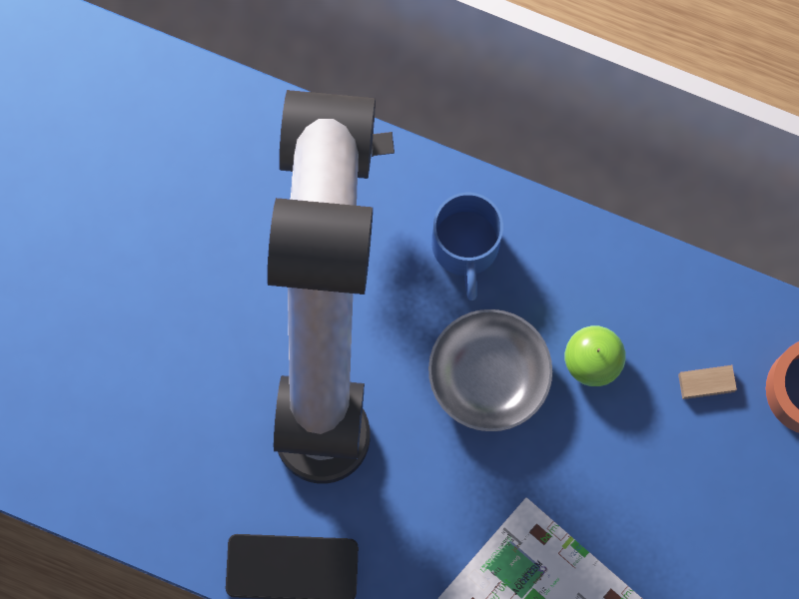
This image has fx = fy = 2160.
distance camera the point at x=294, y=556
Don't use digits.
two hundred thirty-three centimetres
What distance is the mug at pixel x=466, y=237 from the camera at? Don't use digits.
two hundred forty-one centimetres
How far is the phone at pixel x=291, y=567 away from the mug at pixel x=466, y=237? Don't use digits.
forty-two centimetres
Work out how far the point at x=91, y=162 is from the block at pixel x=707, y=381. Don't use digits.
seventy-three centimetres
